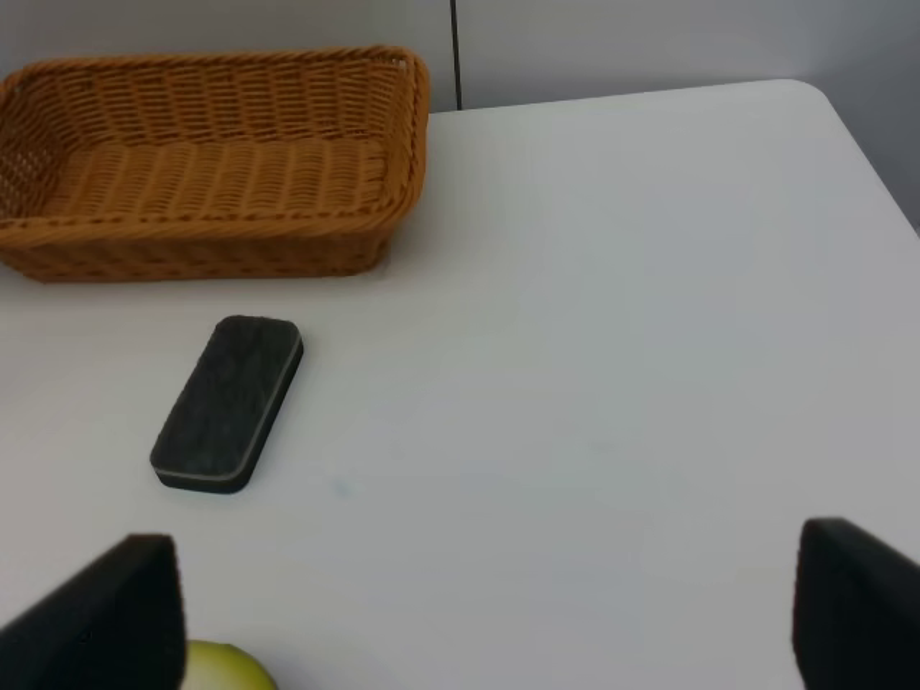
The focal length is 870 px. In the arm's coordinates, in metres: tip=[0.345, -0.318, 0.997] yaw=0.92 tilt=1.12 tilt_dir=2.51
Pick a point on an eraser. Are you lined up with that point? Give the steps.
Eraser: at (227, 401)
Spot straight below the gripper: below the picture
Offset right in the picture: about -0.126 m
Offset up in the picture: about 0.237 m
Picture right, in the arm's axes = (cos(yaw), sin(yaw)) = (cos(0.92), sin(0.92)) = (0.606, 0.796)
Picture up, in the arm's axes = (-sin(yaw), cos(yaw)) = (-0.796, 0.606)
Move = offset right * picture right + offset up * picture up = -0.126 * (0.606, 0.796) + 0.237 * (-0.796, 0.606) = (-0.265, 0.043) m
New position = tip + move = (0.345, -0.318) + (-0.265, 0.043) = (0.080, -0.275) m
Length of the move = sqrt((-0.265)^2 + 0.043^2) = 0.268 m
Lined up (within 0.02 m)? 0.268 >= 0.02, so no
